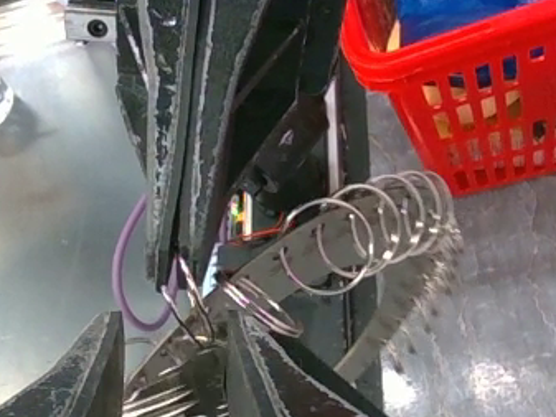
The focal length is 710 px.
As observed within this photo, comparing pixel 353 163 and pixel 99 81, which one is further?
pixel 99 81

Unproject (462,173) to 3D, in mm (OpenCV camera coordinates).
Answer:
(141, -26, 579)

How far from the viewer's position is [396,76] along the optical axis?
1.344 ft

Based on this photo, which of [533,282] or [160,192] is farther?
[533,282]

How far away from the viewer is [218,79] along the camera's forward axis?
0.485 ft

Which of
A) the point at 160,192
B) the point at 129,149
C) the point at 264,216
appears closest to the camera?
the point at 160,192

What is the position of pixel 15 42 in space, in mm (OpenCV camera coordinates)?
(-336, -214, 884)

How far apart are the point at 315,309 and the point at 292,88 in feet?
1.413

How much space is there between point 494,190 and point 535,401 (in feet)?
0.574

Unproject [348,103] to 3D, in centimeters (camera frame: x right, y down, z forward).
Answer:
(6.5, -10.0, 70.1)

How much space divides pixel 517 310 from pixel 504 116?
160mm

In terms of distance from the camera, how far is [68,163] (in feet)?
2.514

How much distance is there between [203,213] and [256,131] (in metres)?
0.046

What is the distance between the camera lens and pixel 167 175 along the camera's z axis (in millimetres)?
148

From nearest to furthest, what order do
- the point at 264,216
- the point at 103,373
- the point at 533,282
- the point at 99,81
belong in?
the point at 103,373
the point at 533,282
the point at 264,216
the point at 99,81

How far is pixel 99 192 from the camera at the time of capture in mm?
736

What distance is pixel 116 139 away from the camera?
76.1cm

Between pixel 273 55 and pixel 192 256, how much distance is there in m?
0.055

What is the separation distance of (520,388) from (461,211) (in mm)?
151

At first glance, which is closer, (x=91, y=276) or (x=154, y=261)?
(x=154, y=261)

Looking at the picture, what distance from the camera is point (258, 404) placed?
96 millimetres

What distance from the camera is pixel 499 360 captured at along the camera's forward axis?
0.556 m

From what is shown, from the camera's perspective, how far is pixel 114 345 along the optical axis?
122 mm
